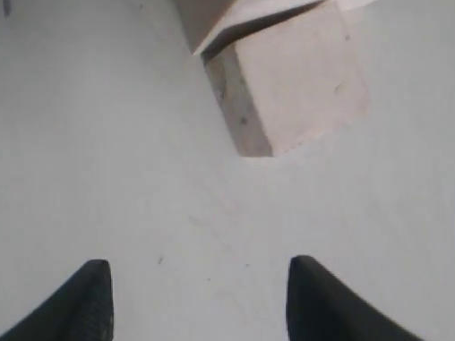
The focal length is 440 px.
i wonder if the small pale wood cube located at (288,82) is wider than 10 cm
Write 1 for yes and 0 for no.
0
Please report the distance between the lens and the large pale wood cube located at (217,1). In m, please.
0.131 m
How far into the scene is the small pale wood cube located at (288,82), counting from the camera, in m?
0.144 m
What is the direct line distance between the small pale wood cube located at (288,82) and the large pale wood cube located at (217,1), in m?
0.035 m
